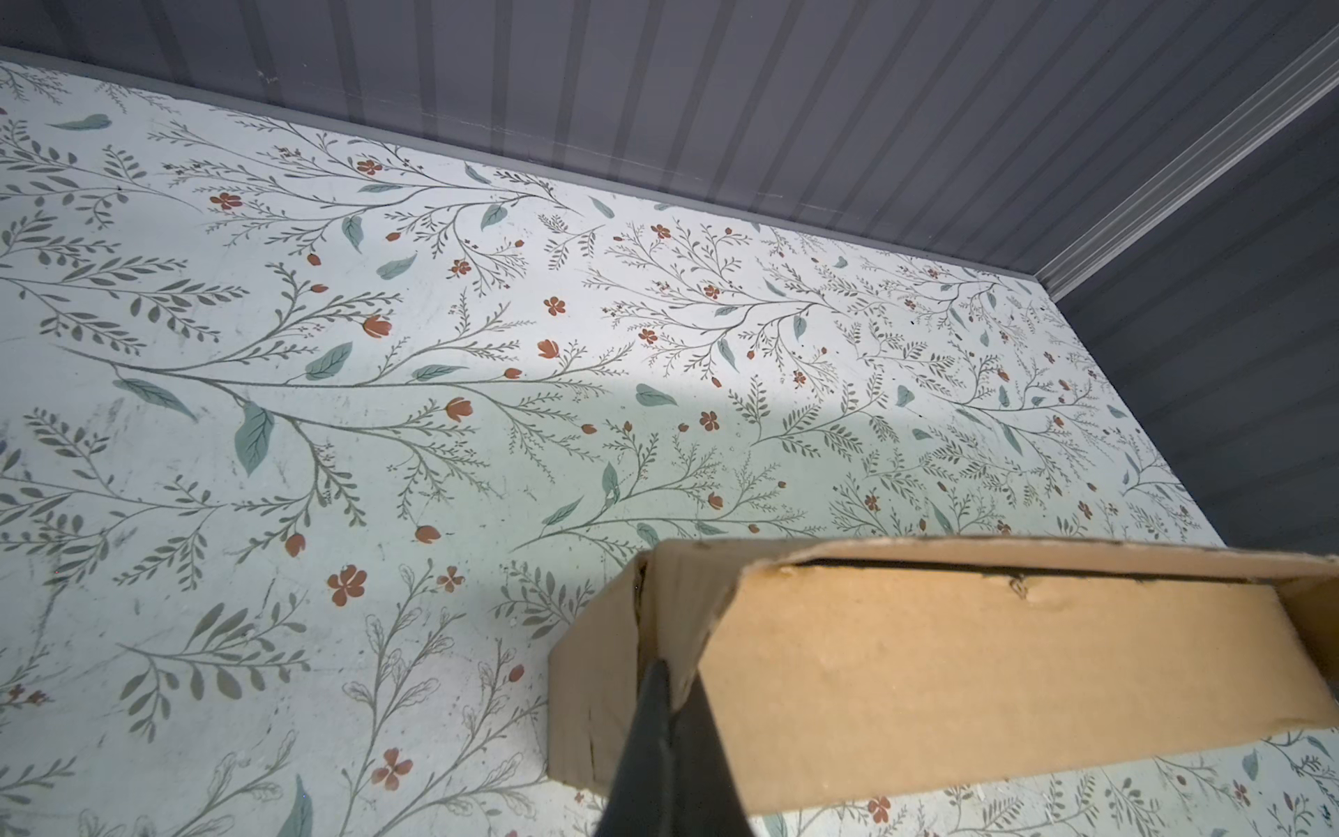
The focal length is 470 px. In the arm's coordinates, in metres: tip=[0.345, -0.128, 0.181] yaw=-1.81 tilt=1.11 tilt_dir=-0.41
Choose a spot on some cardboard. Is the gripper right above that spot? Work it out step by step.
Cardboard: at (913, 664)
Spot straight below the gripper: (587, 724)
Error right in the picture ~ 0.069 m
Error up in the picture ~ 0.009 m
Picture right, in the arm's axes = (cos(yaw), sin(yaw)) = (cos(-1.81), sin(-1.81)) = (-0.237, -0.972)
Picture up, in the arm's axes = (-sin(yaw), cos(yaw)) = (0.972, -0.237)
Move = error right * picture right + error up * picture up = 0.069 * (-0.237, -0.972) + 0.009 * (0.972, -0.237) = (-0.008, -0.069) m
Target = tip + move = (0.345, -0.128) + (-0.008, -0.069) = (0.337, -0.197) m
Length of the move = sqrt((-0.008)**2 + (-0.069)**2) = 0.069 m
Lined up (within 0.02 m)? 0.069 >= 0.02, so no
